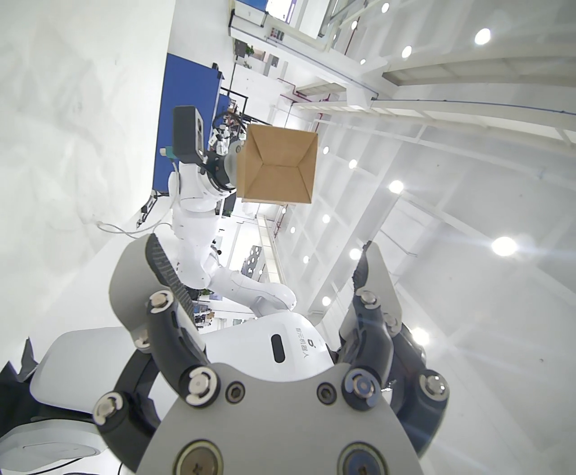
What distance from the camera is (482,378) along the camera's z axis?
9.706 ft

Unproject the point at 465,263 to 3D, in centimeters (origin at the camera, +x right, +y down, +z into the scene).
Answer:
(314.1, 34.9, 352.0)

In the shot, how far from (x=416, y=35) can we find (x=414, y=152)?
2.450m

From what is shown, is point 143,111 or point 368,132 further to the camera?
point 368,132

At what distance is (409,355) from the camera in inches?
3.10

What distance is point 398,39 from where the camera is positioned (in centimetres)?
460.8

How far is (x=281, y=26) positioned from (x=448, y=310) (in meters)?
7.298

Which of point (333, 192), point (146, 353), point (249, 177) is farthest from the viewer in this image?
point (333, 192)

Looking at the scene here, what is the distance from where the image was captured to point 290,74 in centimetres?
746.4

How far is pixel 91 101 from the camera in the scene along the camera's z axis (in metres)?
0.317

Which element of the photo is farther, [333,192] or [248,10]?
[333,192]

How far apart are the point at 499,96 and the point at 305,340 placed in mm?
5054

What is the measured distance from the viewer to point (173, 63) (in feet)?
2.868

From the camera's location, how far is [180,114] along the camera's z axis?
0.268 meters

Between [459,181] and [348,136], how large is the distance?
4.006 metres

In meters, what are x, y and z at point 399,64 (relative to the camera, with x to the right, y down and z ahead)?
(2.670, -4.014, 4.547)

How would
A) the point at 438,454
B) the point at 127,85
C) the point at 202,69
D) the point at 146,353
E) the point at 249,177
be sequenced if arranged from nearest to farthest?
the point at 146,353 → the point at 249,177 → the point at 127,85 → the point at 202,69 → the point at 438,454

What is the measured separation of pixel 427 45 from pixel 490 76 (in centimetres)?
149.7

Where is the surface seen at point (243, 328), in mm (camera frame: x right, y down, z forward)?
(-93, 214, 539)

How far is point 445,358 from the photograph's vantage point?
3484mm

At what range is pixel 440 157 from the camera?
4151 mm

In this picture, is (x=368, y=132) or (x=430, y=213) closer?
(x=430, y=213)

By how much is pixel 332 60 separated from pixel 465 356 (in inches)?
277.15
